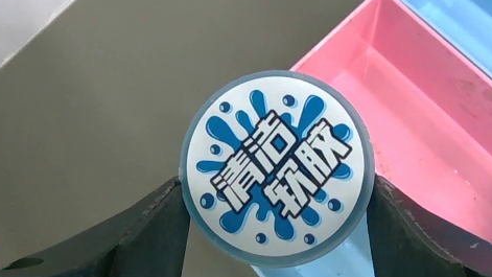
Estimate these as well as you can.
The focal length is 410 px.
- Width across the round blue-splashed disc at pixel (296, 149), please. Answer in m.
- 0.061 m
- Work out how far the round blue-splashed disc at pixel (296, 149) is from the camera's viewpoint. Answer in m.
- 0.129 m
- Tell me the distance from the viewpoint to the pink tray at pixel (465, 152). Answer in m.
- 0.259 m
